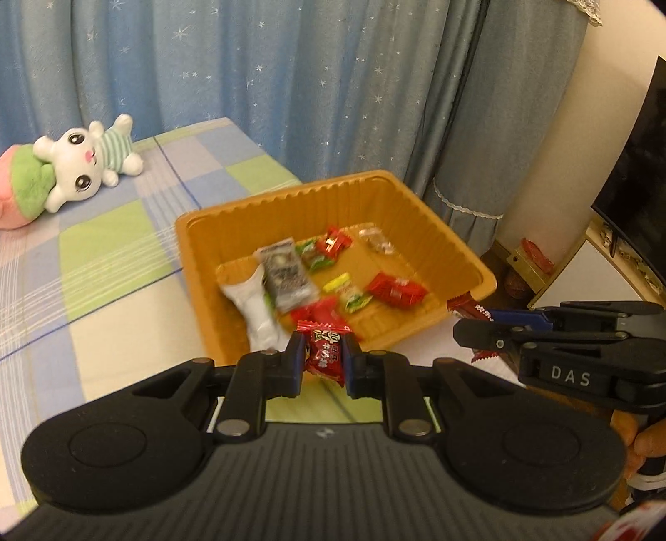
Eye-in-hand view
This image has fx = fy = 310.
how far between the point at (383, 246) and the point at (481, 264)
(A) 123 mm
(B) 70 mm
A

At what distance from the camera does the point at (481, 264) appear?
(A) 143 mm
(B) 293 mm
B

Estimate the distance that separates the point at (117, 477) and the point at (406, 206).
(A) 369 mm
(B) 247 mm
A

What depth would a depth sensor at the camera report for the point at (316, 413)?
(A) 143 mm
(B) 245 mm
B

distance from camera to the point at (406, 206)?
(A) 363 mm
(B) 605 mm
A

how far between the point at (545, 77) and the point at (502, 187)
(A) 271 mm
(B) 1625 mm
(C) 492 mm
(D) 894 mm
C

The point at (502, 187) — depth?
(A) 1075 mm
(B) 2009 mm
A

